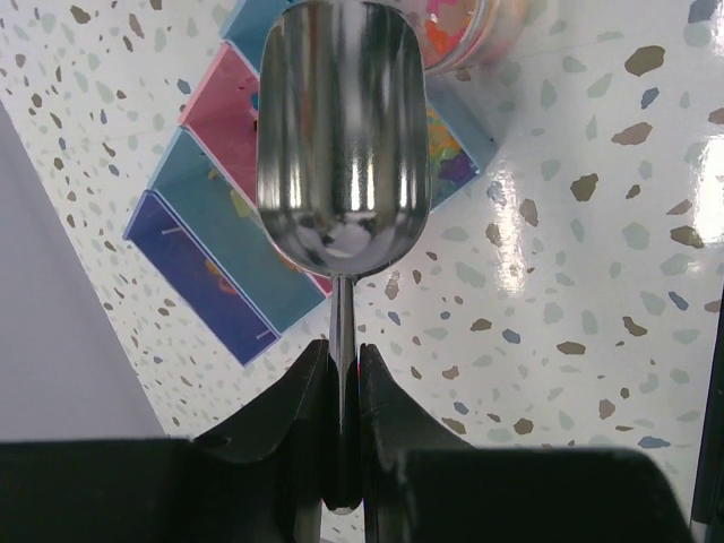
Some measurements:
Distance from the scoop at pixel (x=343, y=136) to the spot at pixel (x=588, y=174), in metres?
0.227
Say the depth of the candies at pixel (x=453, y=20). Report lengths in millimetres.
212
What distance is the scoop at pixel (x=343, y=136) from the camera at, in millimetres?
116
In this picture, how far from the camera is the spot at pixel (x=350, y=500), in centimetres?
10.0
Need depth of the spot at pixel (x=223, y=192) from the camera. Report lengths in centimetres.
40.6
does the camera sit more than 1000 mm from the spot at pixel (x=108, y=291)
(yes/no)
No.
